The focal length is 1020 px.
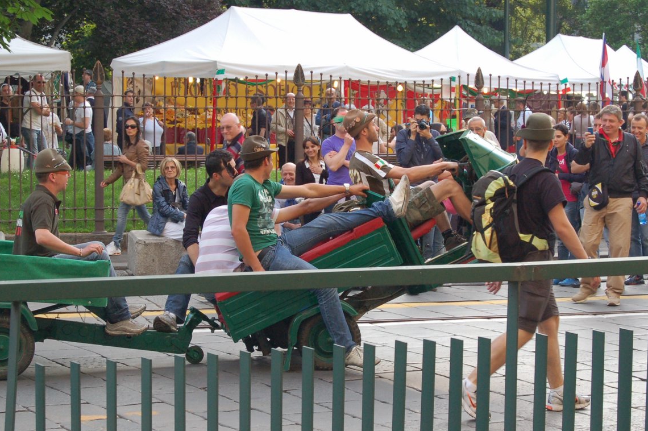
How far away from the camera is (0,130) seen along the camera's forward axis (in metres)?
13.7

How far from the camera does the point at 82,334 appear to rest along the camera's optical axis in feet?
13.2

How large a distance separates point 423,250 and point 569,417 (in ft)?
27.2

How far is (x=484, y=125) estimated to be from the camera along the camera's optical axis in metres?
13.2

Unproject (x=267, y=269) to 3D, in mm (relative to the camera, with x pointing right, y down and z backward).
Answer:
(-369, 351, -6653)

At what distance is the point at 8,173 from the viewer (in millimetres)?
13416

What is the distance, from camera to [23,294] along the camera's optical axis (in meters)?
3.27

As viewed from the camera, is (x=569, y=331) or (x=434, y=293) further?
(x=434, y=293)

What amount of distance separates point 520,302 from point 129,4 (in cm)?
2754

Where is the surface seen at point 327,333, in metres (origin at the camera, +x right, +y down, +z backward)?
(0.02, 0.69, -5.99)

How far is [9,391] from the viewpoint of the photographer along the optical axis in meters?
3.31

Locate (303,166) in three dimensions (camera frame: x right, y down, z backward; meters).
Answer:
(-0.23, -0.55, -11.60)

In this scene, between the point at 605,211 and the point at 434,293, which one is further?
the point at 605,211

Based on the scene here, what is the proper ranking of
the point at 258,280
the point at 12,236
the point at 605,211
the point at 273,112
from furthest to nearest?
the point at 273,112, the point at 12,236, the point at 605,211, the point at 258,280

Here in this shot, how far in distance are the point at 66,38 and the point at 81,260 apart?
97.6 ft

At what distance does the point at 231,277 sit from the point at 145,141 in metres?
9.79

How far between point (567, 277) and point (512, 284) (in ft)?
0.75

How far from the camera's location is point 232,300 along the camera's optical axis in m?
5.40

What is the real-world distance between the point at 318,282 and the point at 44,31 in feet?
98.5

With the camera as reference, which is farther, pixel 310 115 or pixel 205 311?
pixel 310 115

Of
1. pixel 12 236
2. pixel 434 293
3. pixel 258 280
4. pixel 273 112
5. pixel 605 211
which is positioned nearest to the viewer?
pixel 258 280

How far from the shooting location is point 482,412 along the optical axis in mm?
3985

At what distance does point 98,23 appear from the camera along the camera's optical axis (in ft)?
98.0
